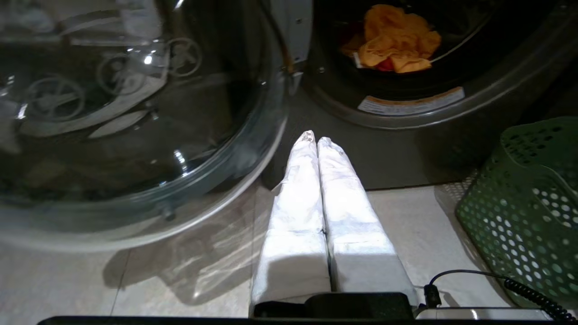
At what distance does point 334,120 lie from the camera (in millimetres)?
657

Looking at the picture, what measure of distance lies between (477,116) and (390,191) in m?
0.333

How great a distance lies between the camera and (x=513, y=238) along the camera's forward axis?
660 millimetres

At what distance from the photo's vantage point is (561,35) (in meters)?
0.550

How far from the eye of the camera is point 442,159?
0.810m

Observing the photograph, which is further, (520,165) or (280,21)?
(520,165)

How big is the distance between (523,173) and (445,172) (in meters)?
0.290

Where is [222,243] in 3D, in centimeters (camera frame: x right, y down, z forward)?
(-18.4, 21.7, 82.7)

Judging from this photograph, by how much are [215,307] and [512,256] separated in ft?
2.382

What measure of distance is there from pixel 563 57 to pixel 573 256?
38.9 centimetres

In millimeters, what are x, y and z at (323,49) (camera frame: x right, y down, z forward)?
(70, -232, 572)

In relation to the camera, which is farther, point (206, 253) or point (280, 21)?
point (206, 253)

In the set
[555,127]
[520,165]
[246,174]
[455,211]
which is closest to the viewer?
[246,174]

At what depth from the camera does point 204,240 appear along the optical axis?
0.832 metres

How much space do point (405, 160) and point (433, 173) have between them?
13.7 cm

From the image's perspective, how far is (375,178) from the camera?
85.9 cm

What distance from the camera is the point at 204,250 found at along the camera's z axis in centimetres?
81.4

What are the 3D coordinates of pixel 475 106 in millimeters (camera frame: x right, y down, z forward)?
(430, -140, 661)

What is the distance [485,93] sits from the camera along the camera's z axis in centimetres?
64.8

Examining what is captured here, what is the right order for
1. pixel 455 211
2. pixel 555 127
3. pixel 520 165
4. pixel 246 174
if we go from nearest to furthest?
1. pixel 246 174
2. pixel 520 165
3. pixel 555 127
4. pixel 455 211

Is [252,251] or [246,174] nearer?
[246,174]

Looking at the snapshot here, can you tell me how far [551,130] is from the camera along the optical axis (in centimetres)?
70.0

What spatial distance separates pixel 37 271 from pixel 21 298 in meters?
0.065
